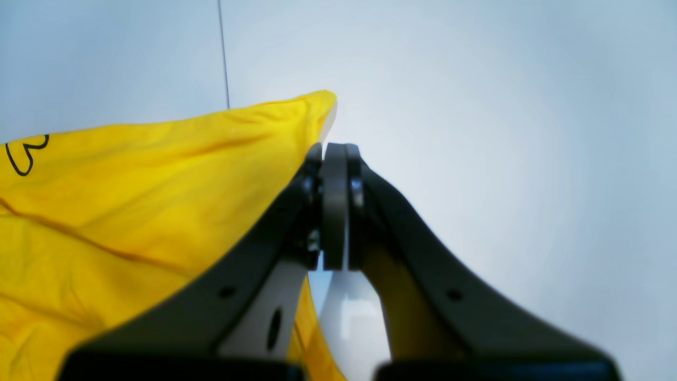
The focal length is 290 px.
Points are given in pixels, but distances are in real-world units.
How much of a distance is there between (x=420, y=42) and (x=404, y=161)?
0.319 ft

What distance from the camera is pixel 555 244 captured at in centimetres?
18.1

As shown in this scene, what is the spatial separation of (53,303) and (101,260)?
3.6cm

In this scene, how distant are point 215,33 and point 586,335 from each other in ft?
1.06

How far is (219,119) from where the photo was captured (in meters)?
0.20

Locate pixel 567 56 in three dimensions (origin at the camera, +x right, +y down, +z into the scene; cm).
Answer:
(17.0, -10.0, 21.3)

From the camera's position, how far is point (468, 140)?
0.20m

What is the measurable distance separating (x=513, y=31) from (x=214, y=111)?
232 mm

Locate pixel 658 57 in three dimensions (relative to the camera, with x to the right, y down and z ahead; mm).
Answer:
(239, -99, 211)

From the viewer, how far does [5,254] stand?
0.18 m

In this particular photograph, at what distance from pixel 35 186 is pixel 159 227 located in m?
0.10

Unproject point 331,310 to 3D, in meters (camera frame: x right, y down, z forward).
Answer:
(-0.005, 0.073, 0.176)

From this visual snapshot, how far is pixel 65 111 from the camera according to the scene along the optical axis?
0.694 ft

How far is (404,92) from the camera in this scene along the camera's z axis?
20.9cm

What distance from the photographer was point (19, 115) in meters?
0.21

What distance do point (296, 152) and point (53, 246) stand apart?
165mm

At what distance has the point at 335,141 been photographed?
20.1cm

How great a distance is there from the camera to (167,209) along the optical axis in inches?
7.37
